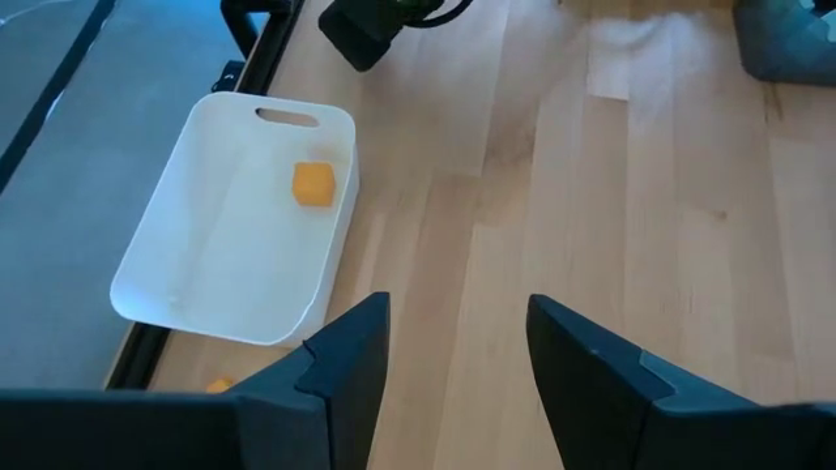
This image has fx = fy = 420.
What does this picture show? A robot gripper's two dark fingers reach over a light wooden table where a white bin holds a small orange block.
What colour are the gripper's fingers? Black or dark grey
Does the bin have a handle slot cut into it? Yes, there is an elongated handle slot near its top edge.
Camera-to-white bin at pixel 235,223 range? 40.5 cm.
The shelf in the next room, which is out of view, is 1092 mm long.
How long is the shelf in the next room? 1092 mm
